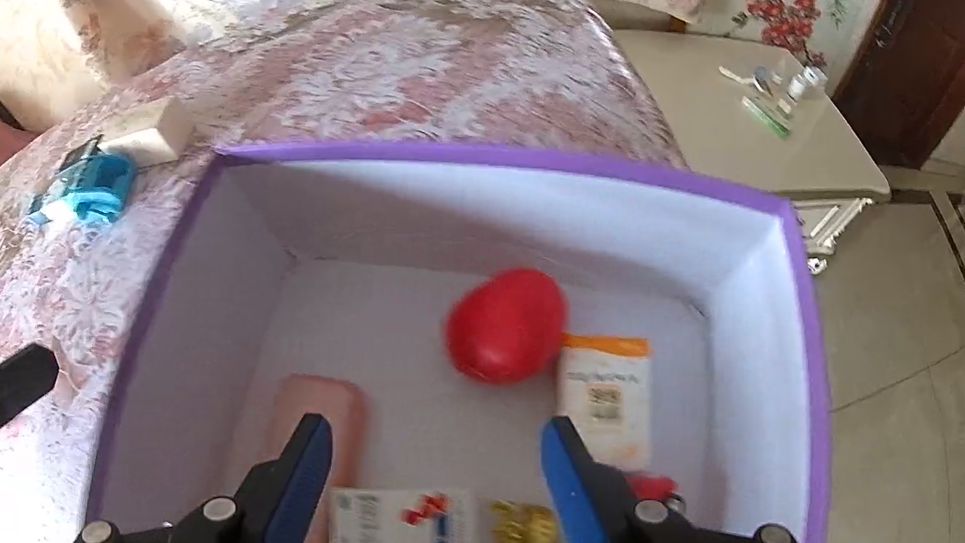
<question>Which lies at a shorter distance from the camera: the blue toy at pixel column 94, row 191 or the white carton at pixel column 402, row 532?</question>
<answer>the white carton</answer>
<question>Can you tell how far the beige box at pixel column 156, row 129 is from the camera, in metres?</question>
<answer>roughly 0.340 metres</answer>
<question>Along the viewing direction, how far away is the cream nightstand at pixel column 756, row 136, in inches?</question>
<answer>roughly 23.3 inches</answer>
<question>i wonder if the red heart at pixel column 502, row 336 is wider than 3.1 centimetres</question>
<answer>yes</answer>
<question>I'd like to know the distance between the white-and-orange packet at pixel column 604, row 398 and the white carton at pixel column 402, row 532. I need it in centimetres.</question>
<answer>roughly 11.9 centimetres</answer>
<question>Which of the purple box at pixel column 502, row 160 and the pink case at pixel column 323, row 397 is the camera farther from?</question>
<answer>the pink case</answer>
